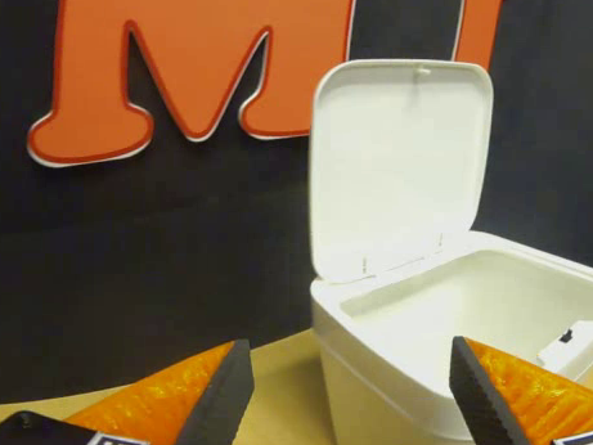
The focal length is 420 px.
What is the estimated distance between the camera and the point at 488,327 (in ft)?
1.32

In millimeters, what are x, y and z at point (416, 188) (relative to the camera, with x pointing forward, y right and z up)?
(355, 107, 33)

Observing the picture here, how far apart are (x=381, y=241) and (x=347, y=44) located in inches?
10.57

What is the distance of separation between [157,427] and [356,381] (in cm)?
22.1

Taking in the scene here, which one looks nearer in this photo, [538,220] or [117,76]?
[117,76]

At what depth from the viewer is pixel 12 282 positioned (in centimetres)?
34.7

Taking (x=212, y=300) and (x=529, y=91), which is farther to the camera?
(x=529, y=91)

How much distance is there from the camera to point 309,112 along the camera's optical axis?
17.97 inches

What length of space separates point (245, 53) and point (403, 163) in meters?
0.21

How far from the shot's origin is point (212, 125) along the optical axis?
406 mm

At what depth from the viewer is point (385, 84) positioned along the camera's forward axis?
0.957ft

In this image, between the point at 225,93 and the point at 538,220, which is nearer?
the point at 225,93

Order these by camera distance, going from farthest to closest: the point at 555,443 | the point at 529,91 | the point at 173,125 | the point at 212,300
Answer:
1. the point at 529,91
2. the point at 212,300
3. the point at 173,125
4. the point at 555,443

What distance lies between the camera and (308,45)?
41.5cm

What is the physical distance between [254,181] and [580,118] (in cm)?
71.7

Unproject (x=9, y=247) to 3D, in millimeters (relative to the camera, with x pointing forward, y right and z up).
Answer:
(336, -284, -40)

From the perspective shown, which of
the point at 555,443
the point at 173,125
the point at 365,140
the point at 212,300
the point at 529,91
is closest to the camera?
the point at 555,443

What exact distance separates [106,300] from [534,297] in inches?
17.45

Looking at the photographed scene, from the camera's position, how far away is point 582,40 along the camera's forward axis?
63.7 cm

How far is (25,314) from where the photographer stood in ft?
1.20

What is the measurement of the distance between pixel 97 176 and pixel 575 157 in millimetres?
877

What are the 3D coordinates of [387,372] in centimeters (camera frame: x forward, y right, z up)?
(24.2, 5.4, -11.0)

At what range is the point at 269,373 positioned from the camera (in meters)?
0.56
